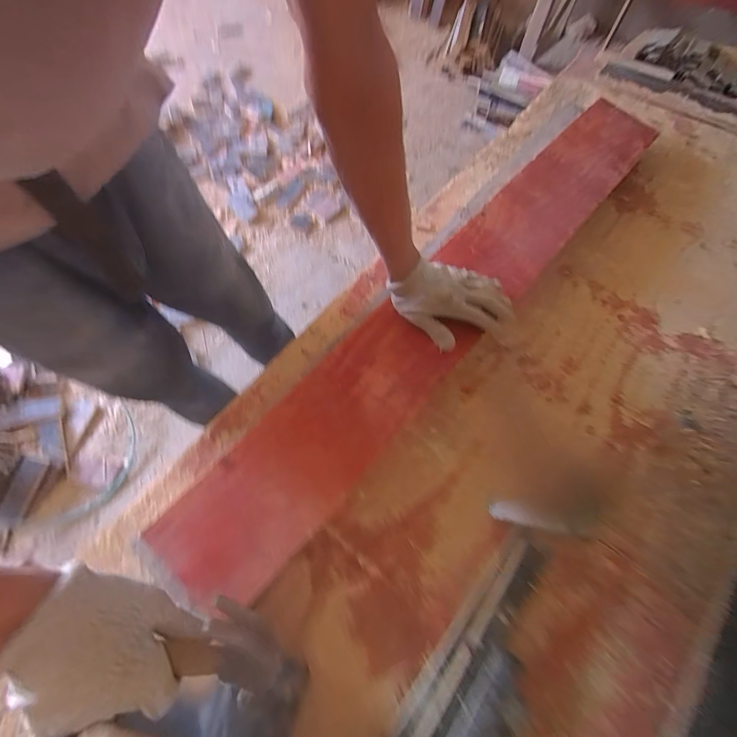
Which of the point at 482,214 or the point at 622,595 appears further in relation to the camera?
the point at 482,214

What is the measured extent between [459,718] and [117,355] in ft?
2.117

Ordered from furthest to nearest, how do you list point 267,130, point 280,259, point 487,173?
point 267,130 > point 280,259 > point 487,173

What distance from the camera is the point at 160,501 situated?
48.6cm

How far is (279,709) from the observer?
0.334 metres

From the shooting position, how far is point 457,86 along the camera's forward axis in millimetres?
1766

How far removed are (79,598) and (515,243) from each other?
2.303ft

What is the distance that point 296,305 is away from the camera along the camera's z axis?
4.409ft

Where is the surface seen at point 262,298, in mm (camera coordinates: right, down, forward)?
(-227, -151, 748)

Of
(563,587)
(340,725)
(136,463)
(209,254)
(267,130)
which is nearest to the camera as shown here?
(340,725)

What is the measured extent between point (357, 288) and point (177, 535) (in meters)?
0.457

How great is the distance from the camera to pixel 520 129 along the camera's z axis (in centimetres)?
78.4

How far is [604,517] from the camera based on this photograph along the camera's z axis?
484 millimetres

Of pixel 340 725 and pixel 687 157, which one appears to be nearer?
pixel 340 725

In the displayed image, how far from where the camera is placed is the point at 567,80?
2.867ft

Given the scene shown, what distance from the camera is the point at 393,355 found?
51.3 centimetres

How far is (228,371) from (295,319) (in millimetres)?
309

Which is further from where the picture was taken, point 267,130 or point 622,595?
point 267,130

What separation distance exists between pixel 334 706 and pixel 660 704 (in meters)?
0.376

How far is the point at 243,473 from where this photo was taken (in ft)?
1.454

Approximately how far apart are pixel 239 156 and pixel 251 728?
191.4 cm

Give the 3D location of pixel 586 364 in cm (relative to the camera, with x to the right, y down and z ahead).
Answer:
(35.6, -0.7, 57.0)

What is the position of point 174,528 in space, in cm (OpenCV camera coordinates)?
(-23.0, 19.0, 41.4)
